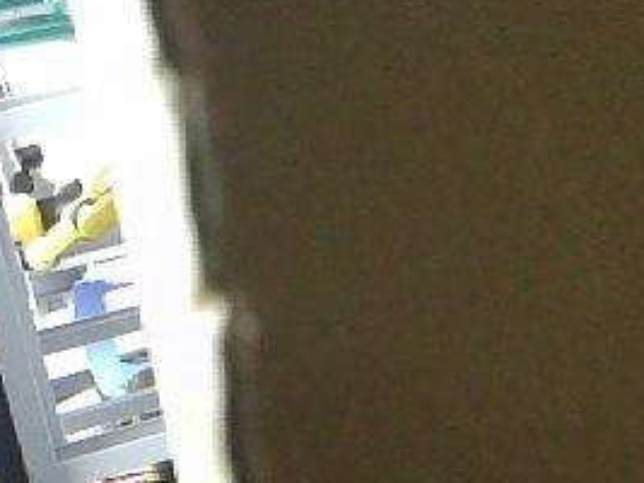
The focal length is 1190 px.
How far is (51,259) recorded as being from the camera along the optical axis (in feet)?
10.56

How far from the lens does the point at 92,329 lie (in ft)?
8.20

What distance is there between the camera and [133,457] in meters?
1.82

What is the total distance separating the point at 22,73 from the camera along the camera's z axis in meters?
3.05

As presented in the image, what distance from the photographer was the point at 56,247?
319.8 centimetres

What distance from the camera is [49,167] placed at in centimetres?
345.0

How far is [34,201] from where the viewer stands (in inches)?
130.34

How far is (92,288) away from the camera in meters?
3.51
